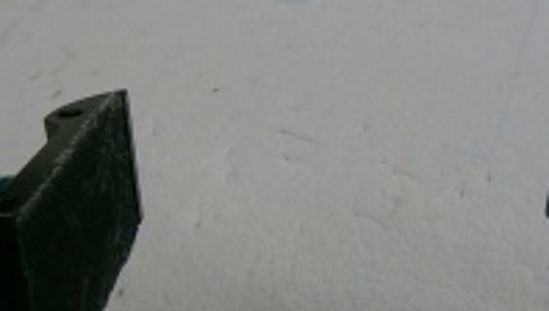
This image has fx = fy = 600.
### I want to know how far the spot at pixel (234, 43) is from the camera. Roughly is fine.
It's about 23 cm away.

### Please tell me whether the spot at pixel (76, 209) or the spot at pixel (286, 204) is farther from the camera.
The farther one is the spot at pixel (286, 204).

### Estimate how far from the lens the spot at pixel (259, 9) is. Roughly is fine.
Roughly 24 cm.

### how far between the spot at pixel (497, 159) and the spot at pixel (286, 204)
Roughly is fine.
Roughly 7 cm in a straight line.

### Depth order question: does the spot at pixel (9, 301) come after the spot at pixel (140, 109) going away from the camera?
no

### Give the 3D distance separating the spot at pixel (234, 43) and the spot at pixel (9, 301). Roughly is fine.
Approximately 17 cm.

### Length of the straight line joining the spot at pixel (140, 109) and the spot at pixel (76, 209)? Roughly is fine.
Around 12 cm.

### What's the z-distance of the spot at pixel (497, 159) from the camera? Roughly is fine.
Close to 18 cm.

